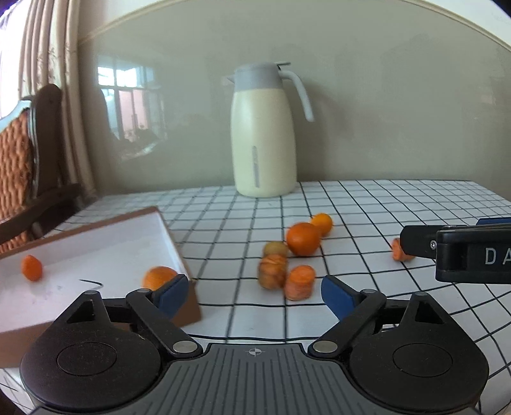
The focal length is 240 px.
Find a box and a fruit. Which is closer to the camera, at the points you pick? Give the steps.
Box: pixel (112, 252), depth: about 30.7 cm
Fruit: pixel (302, 237), depth: about 26.5 cm
Depths: 26.5 < 30.7
Answer: fruit
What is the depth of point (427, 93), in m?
0.457
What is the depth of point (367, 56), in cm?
44.8
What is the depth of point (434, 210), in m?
0.355
